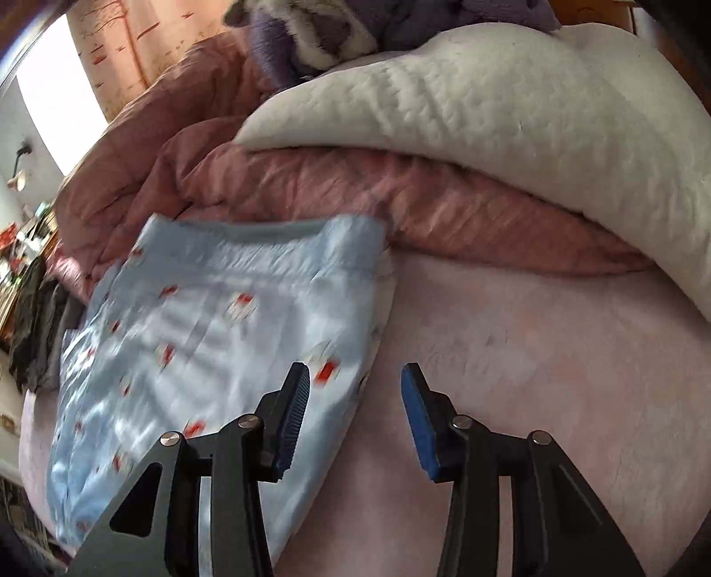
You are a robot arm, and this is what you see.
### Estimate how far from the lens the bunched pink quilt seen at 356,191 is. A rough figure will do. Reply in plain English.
Roughly 8 inches.

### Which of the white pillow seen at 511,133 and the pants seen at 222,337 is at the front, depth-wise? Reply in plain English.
The white pillow, I think.

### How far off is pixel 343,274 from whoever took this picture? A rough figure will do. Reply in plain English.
Somewhere near 7 inches.

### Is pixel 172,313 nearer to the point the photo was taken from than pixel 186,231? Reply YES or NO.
YES

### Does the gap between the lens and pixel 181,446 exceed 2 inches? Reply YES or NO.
YES

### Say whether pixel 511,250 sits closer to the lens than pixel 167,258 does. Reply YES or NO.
YES

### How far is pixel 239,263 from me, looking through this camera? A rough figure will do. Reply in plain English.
Pixel 239,263 sits about 9 inches away.

